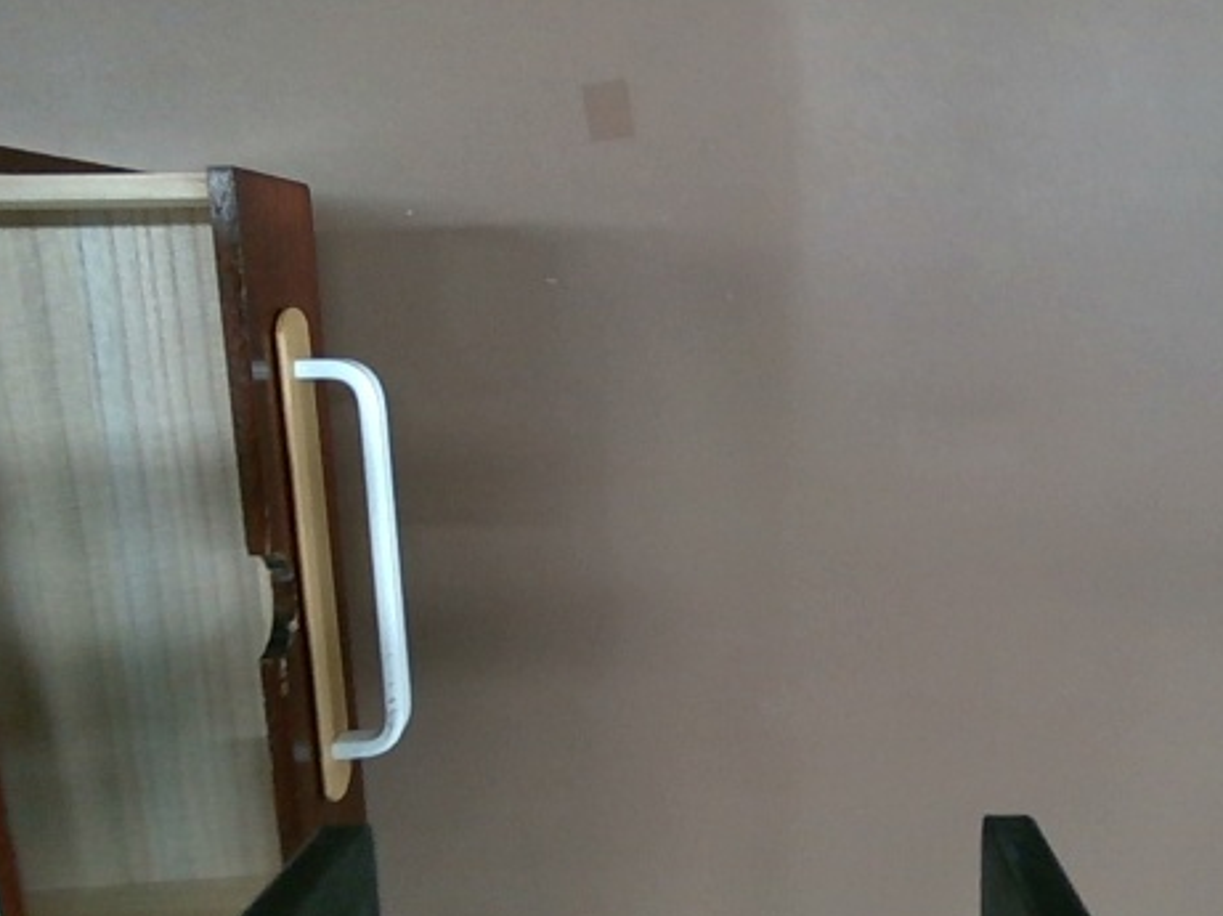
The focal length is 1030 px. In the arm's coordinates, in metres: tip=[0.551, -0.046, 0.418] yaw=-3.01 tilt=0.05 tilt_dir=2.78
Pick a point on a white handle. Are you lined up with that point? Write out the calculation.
White handle: pixel (311, 370)
Where the gripper would land: (687, 412)
Error right in the picture ≈ -0.147 m
Error up in the picture ≈ 0.041 m
Picture right, in the arm's axes = (cos(yaw), sin(yaw)) = (cos(-3.01), sin(-3.01)) = (-0.991, -0.131)
Picture up, in the arm's axes = (-sin(yaw), cos(yaw)) = (0.131, -0.991)
Move = error right × picture right + error up × picture up = -0.147 × (-0.991, -0.131) + 0.041 × (0.131, -0.991) = (0.151, -0.021) m
Goal = tip + move = (0.551, -0.046) + (0.151, -0.021) = (0.702, -0.067) m
Length of the move = √(0.151² + (-0.021)²) = 0.152 m
Lined up (within 0.02 m)? 0.152 ≥ 0.02, so no
